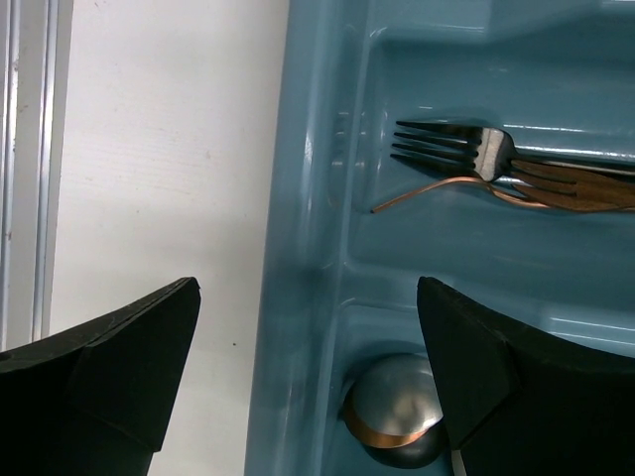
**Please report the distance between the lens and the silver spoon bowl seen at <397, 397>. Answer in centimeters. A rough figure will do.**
The silver spoon bowl seen at <397, 397> sits 20 cm from the camera.

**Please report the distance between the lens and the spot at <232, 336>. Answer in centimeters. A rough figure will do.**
The spot at <232, 336> sits 25 cm from the camera.

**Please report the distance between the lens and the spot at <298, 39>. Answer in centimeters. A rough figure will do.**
The spot at <298, 39> sits 13 cm from the camera.

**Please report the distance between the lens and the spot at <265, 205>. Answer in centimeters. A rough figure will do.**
The spot at <265, 205> sits 24 cm from the camera.

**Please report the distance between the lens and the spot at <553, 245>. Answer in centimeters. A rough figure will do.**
The spot at <553, 245> sits 20 cm from the camera.

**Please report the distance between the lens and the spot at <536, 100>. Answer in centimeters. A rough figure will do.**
The spot at <536, 100> sits 19 cm from the camera.

